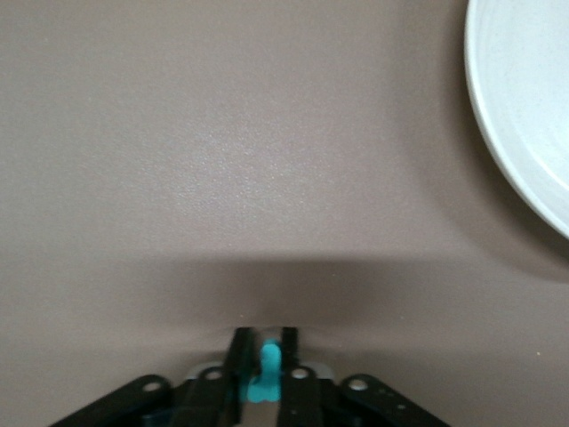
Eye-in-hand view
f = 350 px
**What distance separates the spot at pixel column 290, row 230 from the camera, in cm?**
15.9cm

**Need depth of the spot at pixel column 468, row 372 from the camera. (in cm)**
15.8cm

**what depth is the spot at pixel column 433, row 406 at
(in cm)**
15.8cm

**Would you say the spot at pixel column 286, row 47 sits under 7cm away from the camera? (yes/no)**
no

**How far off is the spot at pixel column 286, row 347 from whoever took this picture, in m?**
0.141m

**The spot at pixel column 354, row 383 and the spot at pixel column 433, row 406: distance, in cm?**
7.4cm

